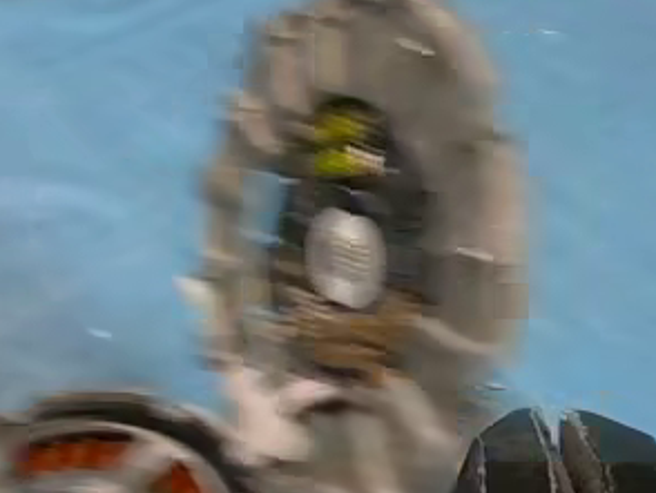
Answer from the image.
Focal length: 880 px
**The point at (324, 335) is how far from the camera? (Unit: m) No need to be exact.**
0.16 m, roughly.

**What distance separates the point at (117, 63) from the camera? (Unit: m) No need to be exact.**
Looks like 0.42 m.

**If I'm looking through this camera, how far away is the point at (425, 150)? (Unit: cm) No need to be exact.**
13 cm or so.

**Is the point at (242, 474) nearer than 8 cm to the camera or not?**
no

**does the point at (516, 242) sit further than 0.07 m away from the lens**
yes

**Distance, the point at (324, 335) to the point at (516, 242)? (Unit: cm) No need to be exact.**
roughly 5 cm

